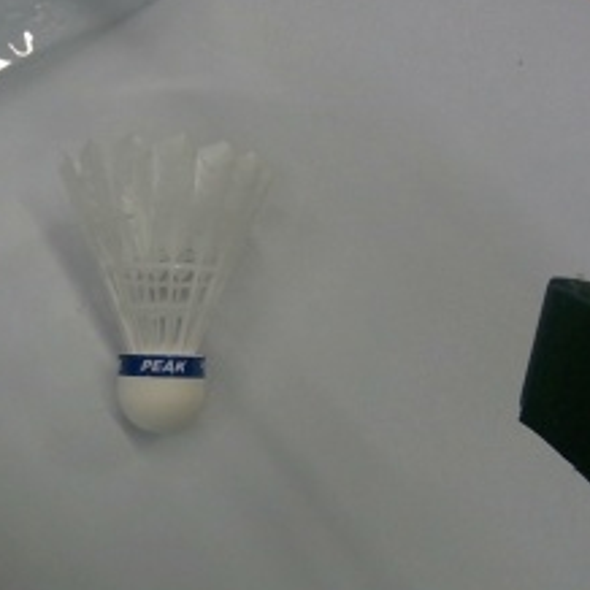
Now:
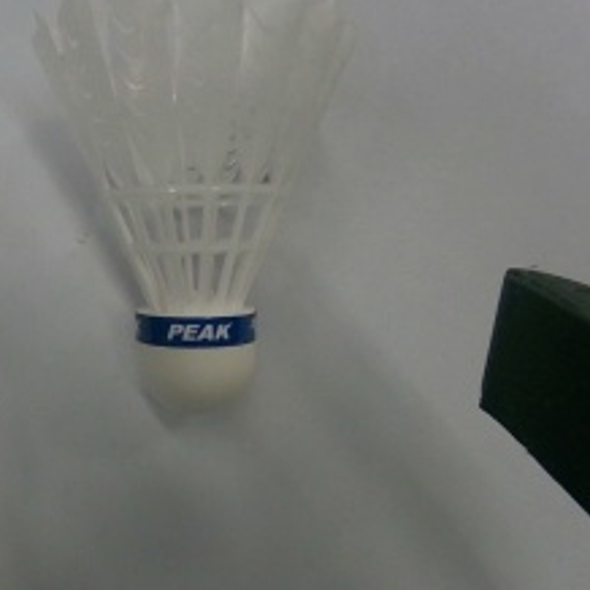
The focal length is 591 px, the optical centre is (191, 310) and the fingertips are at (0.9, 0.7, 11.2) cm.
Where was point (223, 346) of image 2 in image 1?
[180, 377]
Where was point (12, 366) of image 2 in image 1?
[18, 399]
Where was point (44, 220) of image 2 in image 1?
[52, 293]
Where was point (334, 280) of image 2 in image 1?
[265, 342]
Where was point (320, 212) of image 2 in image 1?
[255, 294]
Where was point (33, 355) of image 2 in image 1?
[36, 392]
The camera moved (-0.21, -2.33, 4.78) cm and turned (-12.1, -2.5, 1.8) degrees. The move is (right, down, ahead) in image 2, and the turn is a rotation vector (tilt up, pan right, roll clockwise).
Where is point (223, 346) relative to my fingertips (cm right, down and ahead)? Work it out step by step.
Same point in image 1: (180, 377)
Lens distortion: small
Corrected for the turn = (180, 377) rotated by (12.1, 2.5, -1.8) degrees = (206, 252)
Parallax in y = 252 − 346 = -94 px
Pixels from centre = 252 − 310 = -58 px
Depth = (focal length × move down − pixels from centre × move ahead) ÷ parallax = (591 × (-2.33) − (-58) × 4.78) ÷ (-94) = (-1377.03 − (-277.24)) ÷ (-94) = -1099.79 ÷ (-94) = 11.7 cm
Right of the camera = (x − centre x) × depth ÷ focal length = (223 − 191) × 11.7 ÷ 591 = 0.6 cm
Down from the camera = (y − centre y) × depth ÷ focal length = (346 − 310) × 11.7 ÷ 591 = 0.7 cm
Offset = (right, down, depth) − fingertips = (0.6, 0.7, 11.7) − (0.9, 0.7, 11.2) = (-0.3, 0.0, 0.5) cm
If I closed now, would that point be between the fingertips? yes
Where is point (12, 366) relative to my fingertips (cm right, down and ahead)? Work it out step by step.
Same point in image 1: (18, 399)
Lens distortion: small
Corrected for the turn = (18, 399) rotated by (12.1, 2.5, -1.8) degrees = (48, 278)
Parallax in y = 278 − 366 = -88 px
Pixels from centre = 278 − 310 = -32 px
Depth = (focal length × move down − pixels from centre × move ahead) ÷ parallax = (591 × (-2.33) − (-32) × 4.78) ÷ (-88) = (-1377.03 − (-152.96)) ÷ (-88) = -1224.07 ÷ (-88) = 13.9 cm
Right of the camera = (x − centre x) × depth ÷ focal length = (12 − 191) × 13.9 ÷ 591 = -4.2 cm
Down from the camera = (y − centre y) × depth ÷ focal length = (366 − 310) × 13.9 ÷ 591 = 1.3 cm
Offset = (right, down, depth) − fingertips = (-4.2, 1.3, 13.9) − (0.9, 0.7, 11.2) = (-5.1, 0.6, 2.7) cm
If I closed now, would that point be between the fingertips? no
